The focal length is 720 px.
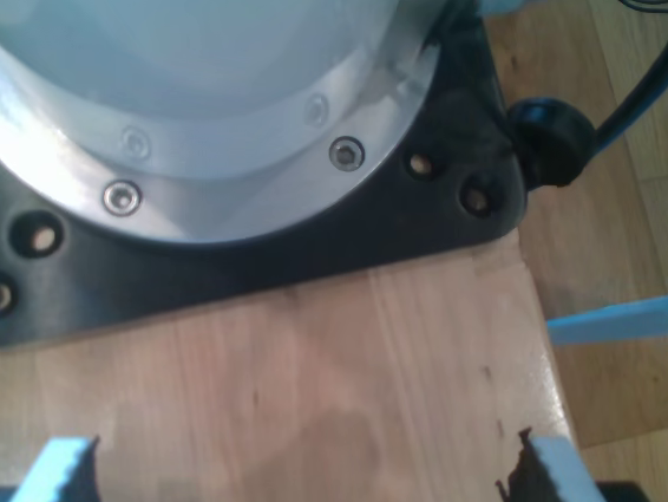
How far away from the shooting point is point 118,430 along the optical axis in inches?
6.87

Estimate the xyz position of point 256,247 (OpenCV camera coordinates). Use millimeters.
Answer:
(-18, -1, 168)

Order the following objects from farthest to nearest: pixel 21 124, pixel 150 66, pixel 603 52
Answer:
pixel 603 52, pixel 21 124, pixel 150 66

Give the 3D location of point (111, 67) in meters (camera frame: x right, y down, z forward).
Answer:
(-0.027, -0.022, 0.088)

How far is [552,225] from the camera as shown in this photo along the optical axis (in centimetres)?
100.4

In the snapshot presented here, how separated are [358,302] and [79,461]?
3.40 inches

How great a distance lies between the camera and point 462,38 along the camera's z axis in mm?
154

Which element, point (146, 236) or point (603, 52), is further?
point (603, 52)

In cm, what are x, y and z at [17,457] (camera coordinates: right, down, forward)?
(-7.5, 4.9, 17.1)

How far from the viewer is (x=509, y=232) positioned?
18.8 cm

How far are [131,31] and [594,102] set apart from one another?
108.5cm

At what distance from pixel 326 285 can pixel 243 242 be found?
29mm

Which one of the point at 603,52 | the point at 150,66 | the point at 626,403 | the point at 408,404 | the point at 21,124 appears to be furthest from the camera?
the point at 603,52

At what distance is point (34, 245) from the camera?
0.583 ft

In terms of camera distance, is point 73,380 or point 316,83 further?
point 73,380

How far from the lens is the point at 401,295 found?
18.8 centimetres

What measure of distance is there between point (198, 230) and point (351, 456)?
0.225 ft

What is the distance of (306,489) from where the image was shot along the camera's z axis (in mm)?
178

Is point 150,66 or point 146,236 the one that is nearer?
point 150,66

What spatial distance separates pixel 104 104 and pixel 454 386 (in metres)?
0.120

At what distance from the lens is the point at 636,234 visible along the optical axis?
101.6 cm

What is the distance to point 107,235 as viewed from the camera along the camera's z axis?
0.165 m

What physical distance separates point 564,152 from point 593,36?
3.247 ft
